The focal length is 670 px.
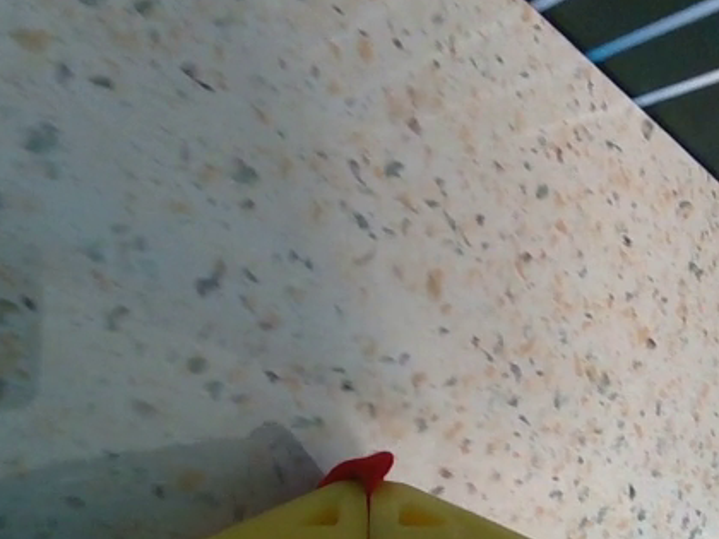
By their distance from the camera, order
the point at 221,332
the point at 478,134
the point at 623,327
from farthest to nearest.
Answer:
the point at 623,327 > the point at 478,134 > the point at 221,332

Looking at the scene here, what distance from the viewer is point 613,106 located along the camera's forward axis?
0.489 ft

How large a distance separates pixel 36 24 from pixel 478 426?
0.094 m

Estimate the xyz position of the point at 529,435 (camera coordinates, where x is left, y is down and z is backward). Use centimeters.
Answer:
(-3.3, 3.2, -12.8)

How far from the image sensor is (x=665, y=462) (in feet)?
0.494

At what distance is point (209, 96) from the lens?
9.7 cm

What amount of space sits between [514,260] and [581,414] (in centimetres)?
3.6

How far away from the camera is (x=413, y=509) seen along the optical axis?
8.1 cm

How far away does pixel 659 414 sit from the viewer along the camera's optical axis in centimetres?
15.1

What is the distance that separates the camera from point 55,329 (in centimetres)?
8.4

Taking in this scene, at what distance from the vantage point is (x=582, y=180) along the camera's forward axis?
0.464 feet

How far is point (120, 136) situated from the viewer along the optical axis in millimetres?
90

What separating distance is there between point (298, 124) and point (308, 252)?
0.020m

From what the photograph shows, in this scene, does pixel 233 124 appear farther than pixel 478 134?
No

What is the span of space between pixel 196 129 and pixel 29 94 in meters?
0.022

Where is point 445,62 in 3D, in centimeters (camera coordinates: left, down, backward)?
(-1.6, -3.8, -12.2)

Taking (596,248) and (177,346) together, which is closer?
(177,346)

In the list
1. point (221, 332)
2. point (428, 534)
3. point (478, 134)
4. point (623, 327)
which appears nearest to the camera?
point (428, 534)

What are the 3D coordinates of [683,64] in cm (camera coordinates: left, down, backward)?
(-6.8, -4.3, -13.9)

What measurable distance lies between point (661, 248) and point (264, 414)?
10.5 centimetres

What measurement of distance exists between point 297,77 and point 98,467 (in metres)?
0.064

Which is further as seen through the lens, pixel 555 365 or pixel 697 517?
pixel 697 517

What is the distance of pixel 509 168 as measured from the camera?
0.425ft
